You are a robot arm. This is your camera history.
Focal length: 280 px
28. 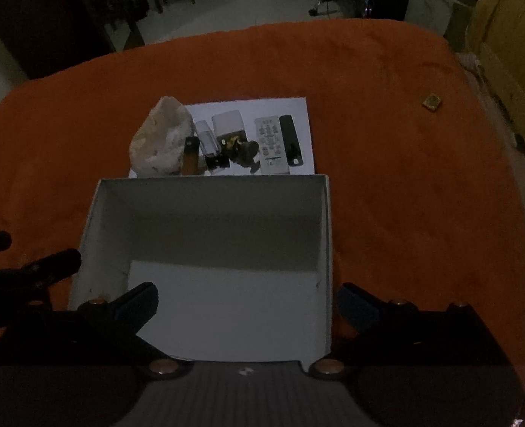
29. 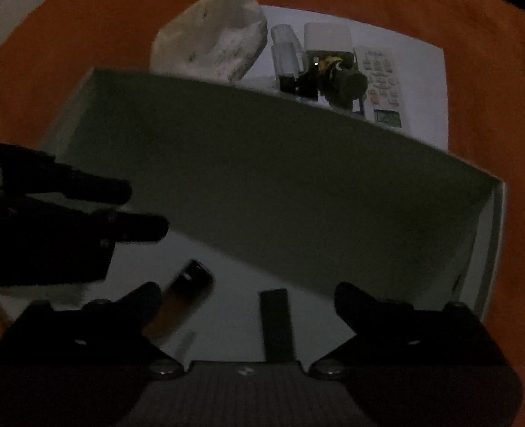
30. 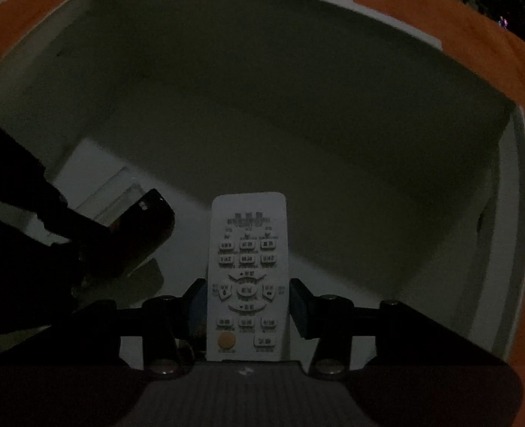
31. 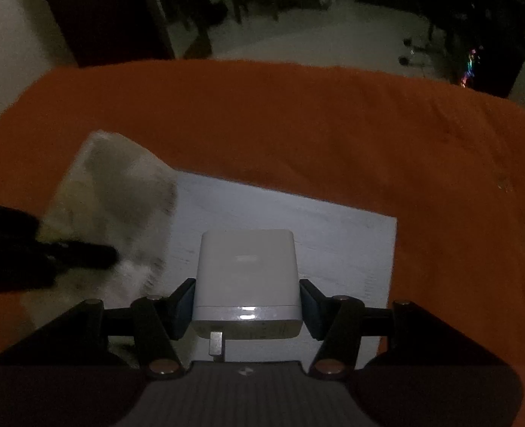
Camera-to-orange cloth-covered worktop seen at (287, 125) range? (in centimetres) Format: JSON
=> {"estimate_cm": 51.3}
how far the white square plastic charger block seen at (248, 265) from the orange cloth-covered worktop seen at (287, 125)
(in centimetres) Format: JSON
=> {"estimate_cm": 43.3}
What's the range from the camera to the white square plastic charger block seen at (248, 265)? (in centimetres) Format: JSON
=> {"estimate_cm": 12.6}
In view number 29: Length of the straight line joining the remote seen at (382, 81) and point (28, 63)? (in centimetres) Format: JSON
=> {"estimate_cm": 83.1}
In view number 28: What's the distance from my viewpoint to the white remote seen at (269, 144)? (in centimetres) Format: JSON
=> {"estimate_cm": 54.5}
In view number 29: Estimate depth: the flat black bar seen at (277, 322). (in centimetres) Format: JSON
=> {"estimate_cm": 23.6}
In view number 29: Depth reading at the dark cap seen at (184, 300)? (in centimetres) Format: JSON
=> {"estimate_cm": 25.1}
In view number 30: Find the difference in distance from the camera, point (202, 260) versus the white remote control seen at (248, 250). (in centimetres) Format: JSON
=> {"estimate_cm": 6.1}
